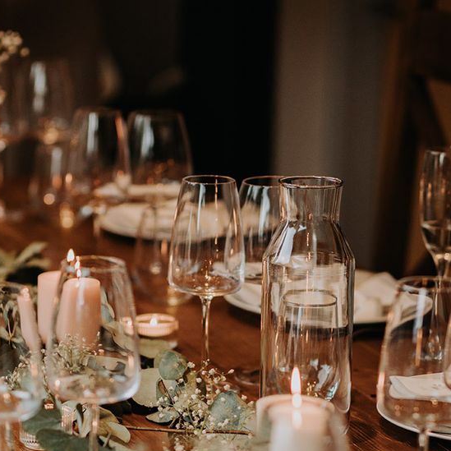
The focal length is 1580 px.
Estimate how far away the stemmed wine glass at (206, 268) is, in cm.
182.5
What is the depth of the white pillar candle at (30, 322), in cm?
153.3
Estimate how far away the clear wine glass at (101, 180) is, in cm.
238.4
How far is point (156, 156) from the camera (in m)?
2.399
